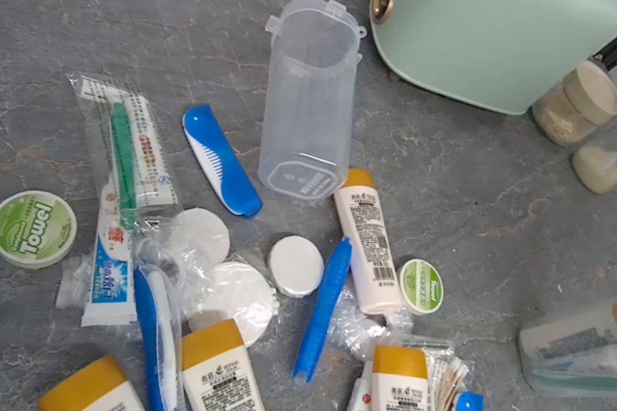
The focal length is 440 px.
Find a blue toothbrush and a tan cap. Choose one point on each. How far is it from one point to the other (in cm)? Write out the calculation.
Blue toothbrush: pixel (214, 153), depth ≈ 35.4 cm
Tan cap: pixel (589, 87), depth ≈ 54.6 cm
Difference across the image ≈ 43.1 cm
Depth difference = 54.6 − 35.4 = 19.2 cm
Distance = √(difference across the image² + depth difference²) = √(43.1² + 19.2²) = 47.2 cm
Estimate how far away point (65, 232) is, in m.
0.280
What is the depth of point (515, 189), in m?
0.521
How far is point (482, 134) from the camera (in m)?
0.537
